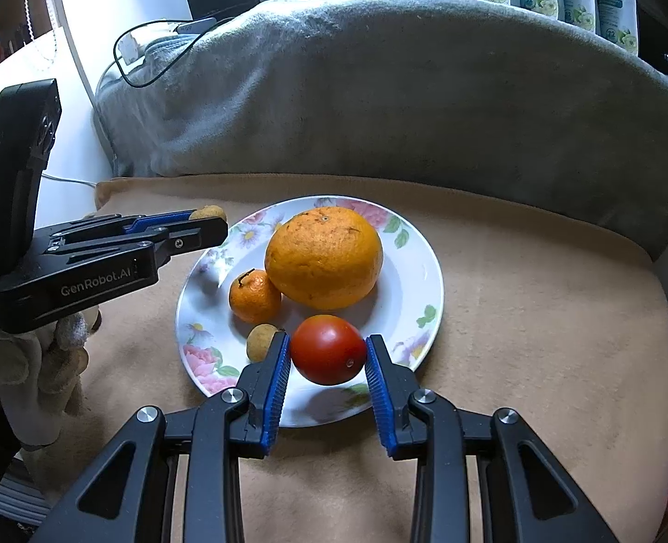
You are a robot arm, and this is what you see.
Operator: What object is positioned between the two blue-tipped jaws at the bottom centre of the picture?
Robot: It is a round, red tomato.
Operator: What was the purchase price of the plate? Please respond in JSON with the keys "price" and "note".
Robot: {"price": null, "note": "The purchase price cannot be determined from the photograph."}
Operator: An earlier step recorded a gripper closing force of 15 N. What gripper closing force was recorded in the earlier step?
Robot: The recorded gripper closing force was 15 N.
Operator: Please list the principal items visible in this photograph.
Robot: Fruits, floral plate, grippers, cloths, cable, packages
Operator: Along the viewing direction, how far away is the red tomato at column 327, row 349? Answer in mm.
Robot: 108
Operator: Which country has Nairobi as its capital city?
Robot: Kenya
